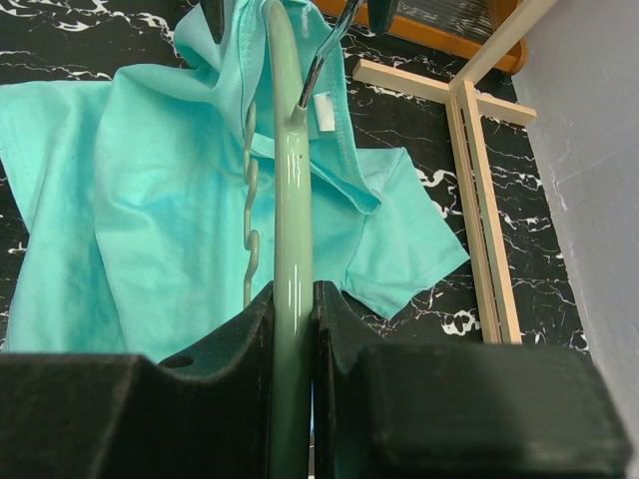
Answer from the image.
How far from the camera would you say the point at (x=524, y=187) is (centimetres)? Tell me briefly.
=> That's 51.3cm.
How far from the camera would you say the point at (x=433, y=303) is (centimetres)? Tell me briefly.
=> That's 40.1cm.
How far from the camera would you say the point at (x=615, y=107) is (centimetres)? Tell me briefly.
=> That's 47.0cm.
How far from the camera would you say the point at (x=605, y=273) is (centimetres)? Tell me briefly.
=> That's 46.1cm.
